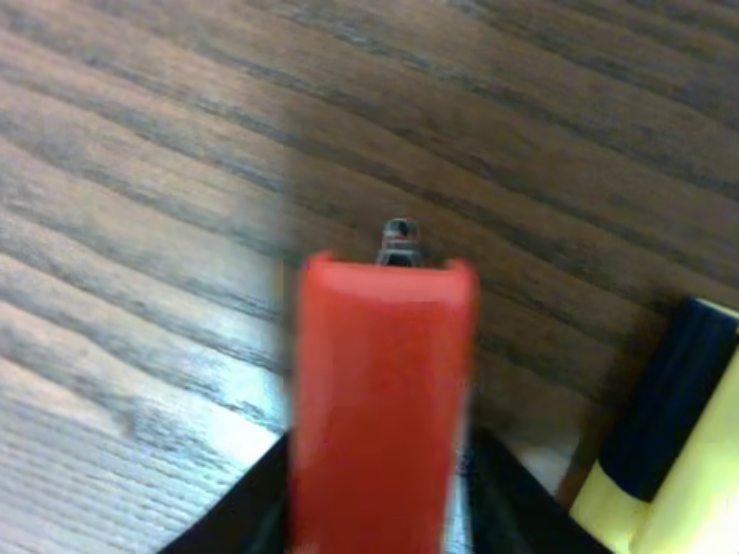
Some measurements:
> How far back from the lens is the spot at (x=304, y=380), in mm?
72 millimeters
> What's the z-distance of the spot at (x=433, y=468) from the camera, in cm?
7.1 centimeters
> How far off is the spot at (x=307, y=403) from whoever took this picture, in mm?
72 millimeters
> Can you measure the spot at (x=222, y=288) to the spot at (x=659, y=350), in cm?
7.9 centimeters
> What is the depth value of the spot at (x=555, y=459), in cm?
9.5 centimeters
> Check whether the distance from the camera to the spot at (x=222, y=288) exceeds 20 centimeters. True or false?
false
